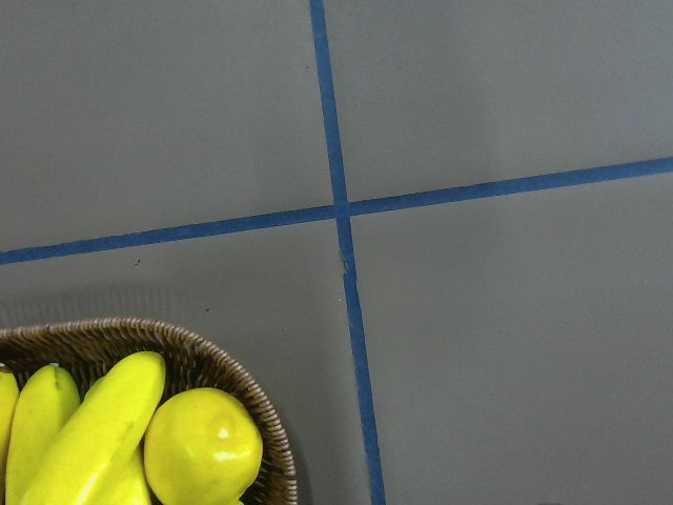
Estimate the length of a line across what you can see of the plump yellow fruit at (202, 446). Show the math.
Actual size ≈ 7.1 cm
Endpoints: (144, 446), (262, 446)
Apparent size = 262 - 144 = 118 px
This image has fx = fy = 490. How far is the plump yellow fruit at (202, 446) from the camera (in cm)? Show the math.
Distance from the camera = focal length · actual size / apparent size = 490 · 7.1 / 118 = 29.5 cm
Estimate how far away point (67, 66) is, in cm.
37.7
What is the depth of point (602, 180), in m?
0.339
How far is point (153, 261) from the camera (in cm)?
36.9
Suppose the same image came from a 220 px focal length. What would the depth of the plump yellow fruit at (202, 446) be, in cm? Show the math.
Distance from the camera = focal length · actual size / apparent size = 220 · 7.1 / 118 = 13.2 cm
